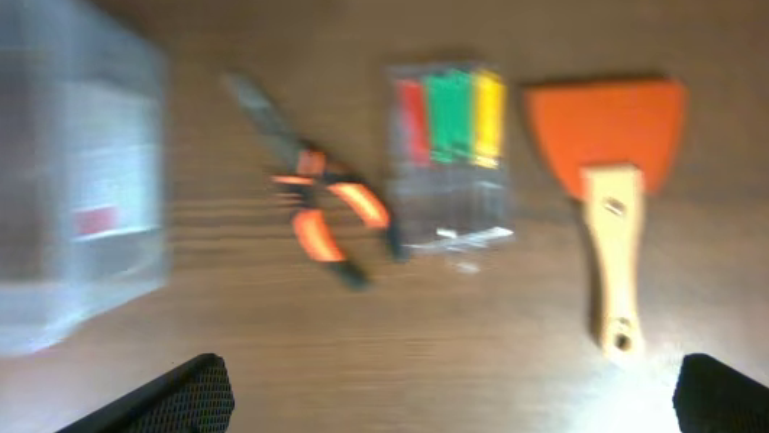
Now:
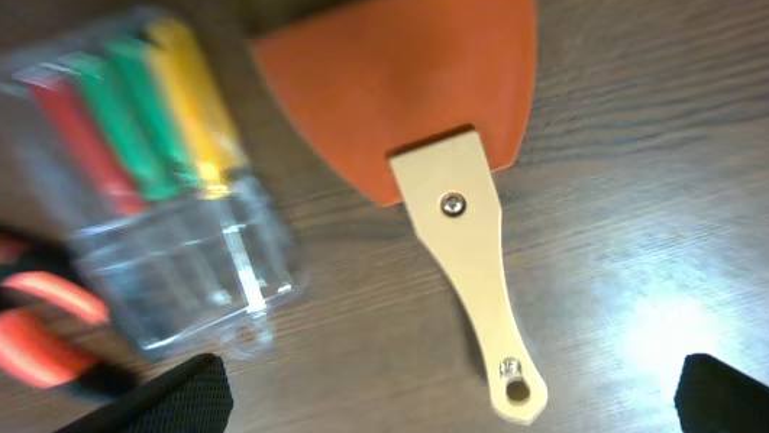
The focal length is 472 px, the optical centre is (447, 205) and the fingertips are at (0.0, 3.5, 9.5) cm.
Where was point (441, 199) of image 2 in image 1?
[608, 201]
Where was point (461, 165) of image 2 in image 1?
[626, 185]
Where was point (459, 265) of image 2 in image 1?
[610, 244]
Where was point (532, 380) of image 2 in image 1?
[634, 337]
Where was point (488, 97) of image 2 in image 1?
[650, 153]
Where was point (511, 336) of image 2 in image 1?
[630, 303]
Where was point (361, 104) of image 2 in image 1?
[578, 137]
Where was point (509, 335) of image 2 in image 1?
[628, 302]
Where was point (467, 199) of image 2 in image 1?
[625, 205]
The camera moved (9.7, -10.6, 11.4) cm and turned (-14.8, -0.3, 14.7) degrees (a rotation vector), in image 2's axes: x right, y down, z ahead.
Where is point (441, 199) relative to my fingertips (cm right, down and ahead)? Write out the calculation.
Match in image 1: (608, 201)
Lens distortion: small
Corrected for the turn = (608, 201) rotated by (14.8, 0.3, -14.7) degrees = (596, 33)
Disparity in y = 33 - 199 = -166 px
Pixels from centre = 33 - 205 = -172 px
Depth = (focal length · move down - pixels from centre · move ahead) / disparity = (472 · (-10.6) - (-172) · 11.4) / (-166) = (-5003.2 - (-1960.8)) / (-166) = -3042.4 / (-166) = 18.3 cm
Right of the camera = (x - centre x) · depth / focal length = (441 - 447) · 18.3 / 472 = -0.2 cm
Down from the camera = (y - centre y) · depth / focal length = (199 - 205) · 18.3 / 472 = -0.2 cm
Offset = (right, down, depth) - fingertips = (-0.2, -0.2, 18.3) - (0.0, 3.5, 9.5) = (-0.2, -3.7, 8.8) cm
Would closing now pinch that exact spot? no
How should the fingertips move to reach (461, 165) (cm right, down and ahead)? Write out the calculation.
Match in image 1: (626, 185)
Lens distortion: small
Corrected for the turn = (626, 185) rotated by (14.8, 0.3, -14.7) degrees = (612, 11)
Disparity in y = 11 - 165 = -154 px
Pixels from centre = 11 - 205 = -194 px
Depth = (focal length · move down - pixels from centre · move ahead) / disparity = (472 · (-10.6) - (-194) · 11.4) / (-154) = (-5003.2 - (-2211.6)) / (-154) = -2791.6 / (-154) = 18.1 cm
Right of the camera = (x - centre x) · depth / focal length = (461 - 447) · 18.1 / 472 = 0.5 cm
Down from the camera = (y - centre y) · depth / focal length = (165 - 205) · 18.1 / 472 = -1.5 cm
Offset = (right, down, depth) - fingertips = (0.5, -1.5, 18.1) - (0.0, 3.5, 9.5) = (0.5, -5.0, 8.6) cm
Would closing now pinch that exact spot? no
